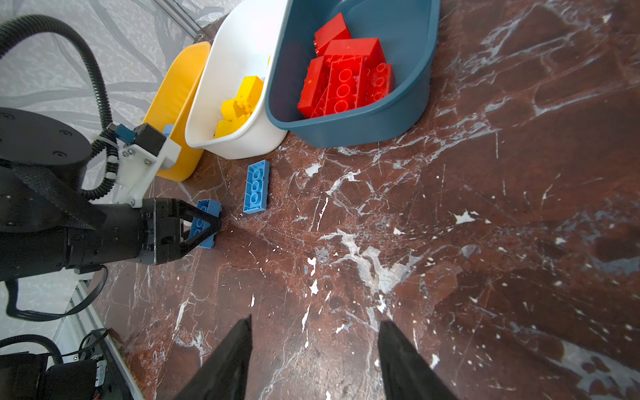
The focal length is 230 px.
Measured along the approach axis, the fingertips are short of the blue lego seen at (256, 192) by 21.0 cm.
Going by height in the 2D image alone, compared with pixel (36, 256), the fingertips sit lower.
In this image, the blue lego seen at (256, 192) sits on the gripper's left.
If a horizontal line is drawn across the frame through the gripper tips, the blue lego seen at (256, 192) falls above it.
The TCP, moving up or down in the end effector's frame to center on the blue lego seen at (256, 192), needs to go 3.6 cm down.
